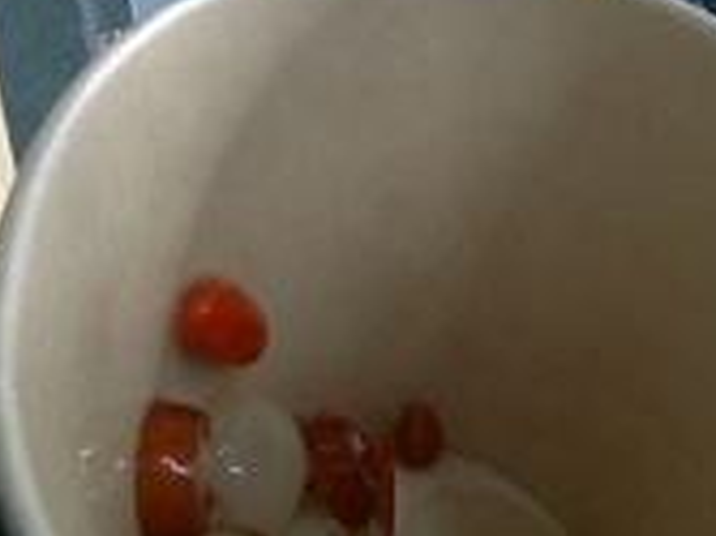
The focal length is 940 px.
[request] Tell me the distance from the viewpoint to pixel (190, 302).
[reply] 106mm.
[request] Let me know the depth of pixel (383, 169).
[reply] 114mm.
[request] Which is closer to the camera if you compare pixel (486, 212) and pixel (662, 122)?
[reply] Pixel (662, 122).
[request] Quick one: depth of pixel (662, 396)?
[reply] 108mm.
[request] Where along the depth axis is pixel (422, 122), counting from the camera?
[reply] 109mm.
[request] What is the true 3D distance from pixel (662, 396) to pixel (469, 272)?
[reply] 30mm.
